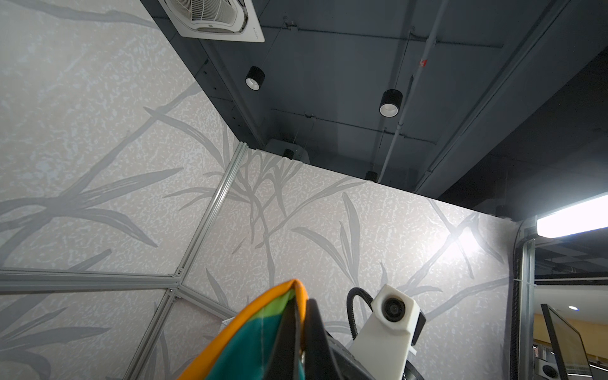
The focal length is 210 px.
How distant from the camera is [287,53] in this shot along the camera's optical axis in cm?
290.5

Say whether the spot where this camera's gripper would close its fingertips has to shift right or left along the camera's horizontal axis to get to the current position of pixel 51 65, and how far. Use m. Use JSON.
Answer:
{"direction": "left", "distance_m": 0.439}

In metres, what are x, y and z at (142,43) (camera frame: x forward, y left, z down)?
(0.489, 0.368, -0.312)

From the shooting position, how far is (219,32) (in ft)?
6.287

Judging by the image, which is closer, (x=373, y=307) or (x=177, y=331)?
(x=373, y=307)

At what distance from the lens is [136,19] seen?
0.467 metres

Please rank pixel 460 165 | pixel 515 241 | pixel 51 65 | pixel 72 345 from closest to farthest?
pixel 51 65 → pixel 72 345 → pixel 515 241 → pixel 460 165

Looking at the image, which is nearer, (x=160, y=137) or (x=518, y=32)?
(x=160, y=137)

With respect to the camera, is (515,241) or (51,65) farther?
(515,241)

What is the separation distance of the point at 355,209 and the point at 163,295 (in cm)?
73.7

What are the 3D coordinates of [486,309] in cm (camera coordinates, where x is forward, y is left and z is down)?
(61.6, -53.2, 32.6)

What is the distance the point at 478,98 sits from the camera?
222.2cm

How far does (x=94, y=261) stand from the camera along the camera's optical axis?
0.521 metres

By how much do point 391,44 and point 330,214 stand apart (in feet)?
7.782

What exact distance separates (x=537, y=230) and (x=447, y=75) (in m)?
2.436

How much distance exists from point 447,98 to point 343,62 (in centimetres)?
135.1

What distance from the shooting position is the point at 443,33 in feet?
6.788

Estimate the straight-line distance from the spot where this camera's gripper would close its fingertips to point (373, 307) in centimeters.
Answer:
14.0

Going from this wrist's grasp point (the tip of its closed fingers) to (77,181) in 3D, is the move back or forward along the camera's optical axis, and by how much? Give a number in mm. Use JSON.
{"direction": "forward", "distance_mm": 356}

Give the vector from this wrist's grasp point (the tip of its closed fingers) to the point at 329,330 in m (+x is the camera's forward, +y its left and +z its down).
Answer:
(0.570, -0.083, 0.361)

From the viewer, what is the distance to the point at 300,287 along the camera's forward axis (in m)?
0.095

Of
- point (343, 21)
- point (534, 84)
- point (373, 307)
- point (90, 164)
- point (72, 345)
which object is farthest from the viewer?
point (343, 21)

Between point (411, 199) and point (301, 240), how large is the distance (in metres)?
0.416

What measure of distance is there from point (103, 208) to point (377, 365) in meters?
0.640

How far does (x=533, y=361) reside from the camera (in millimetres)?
539

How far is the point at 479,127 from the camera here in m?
2.177

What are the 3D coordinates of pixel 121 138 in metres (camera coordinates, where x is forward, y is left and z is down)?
(0.506, 0.430, -0.113)
